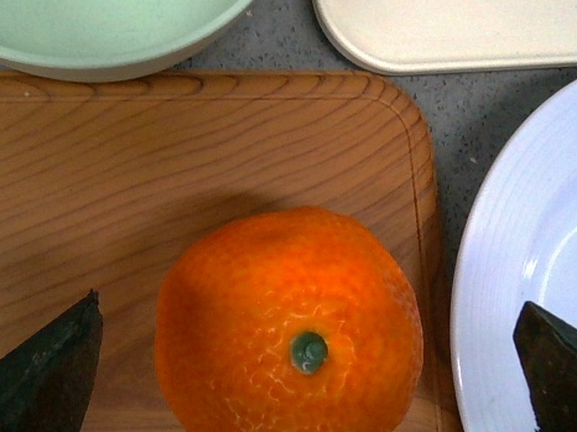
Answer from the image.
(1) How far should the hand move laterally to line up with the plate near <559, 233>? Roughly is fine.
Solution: Probably 12 cm to the right.
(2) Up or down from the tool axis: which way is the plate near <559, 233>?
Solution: In gripper coordinates, pointing straight at the plate near <559, 233> requires the gripper to move down.
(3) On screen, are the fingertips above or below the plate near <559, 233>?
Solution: The fingertips appear below the plate near <559, 233> in the photo.
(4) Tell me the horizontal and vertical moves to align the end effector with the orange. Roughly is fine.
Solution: 0 cm to the left and 1 cm down to line up with the orange.
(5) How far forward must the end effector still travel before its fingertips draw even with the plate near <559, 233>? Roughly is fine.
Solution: 10 cm in the pointing direction.
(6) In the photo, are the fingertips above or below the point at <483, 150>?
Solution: The fingertips appear below the point at <483, 150> in the photo.
